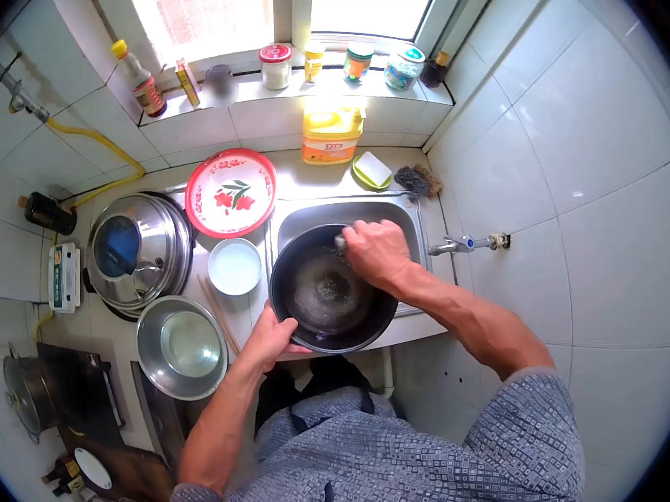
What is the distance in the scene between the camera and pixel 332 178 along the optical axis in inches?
29.00

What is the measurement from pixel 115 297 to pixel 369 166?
2.745 feet

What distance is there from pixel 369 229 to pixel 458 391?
0.710m

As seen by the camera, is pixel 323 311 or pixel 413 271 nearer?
pixel 413 271

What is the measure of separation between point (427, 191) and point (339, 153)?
290 mm

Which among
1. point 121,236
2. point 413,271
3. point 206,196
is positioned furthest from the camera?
point 206,196

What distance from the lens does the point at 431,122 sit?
2.158ft

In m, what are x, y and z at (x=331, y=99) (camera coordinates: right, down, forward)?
(-0.005, -0.346, 0.514)

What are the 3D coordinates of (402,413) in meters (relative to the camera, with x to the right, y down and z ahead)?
(0.400, 0.932, 1.236)

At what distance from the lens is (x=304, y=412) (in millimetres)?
474

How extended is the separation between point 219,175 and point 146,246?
29.1 cm

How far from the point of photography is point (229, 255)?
59.8 cm

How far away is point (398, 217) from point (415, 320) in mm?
305

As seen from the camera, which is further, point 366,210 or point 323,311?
point 366,210

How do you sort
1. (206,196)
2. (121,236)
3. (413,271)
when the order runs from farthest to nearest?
(206,196) > (121,236) > (413,271)

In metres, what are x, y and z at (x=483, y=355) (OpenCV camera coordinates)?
(0.214, 0.148, 0.300)

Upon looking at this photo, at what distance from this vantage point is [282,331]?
1.268 ft

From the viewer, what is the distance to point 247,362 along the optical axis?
1.118ft

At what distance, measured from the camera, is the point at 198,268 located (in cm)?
62.8

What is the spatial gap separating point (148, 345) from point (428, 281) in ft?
2.136

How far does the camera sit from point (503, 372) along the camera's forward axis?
27.2cm

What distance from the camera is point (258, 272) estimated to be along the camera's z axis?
1.989 feet
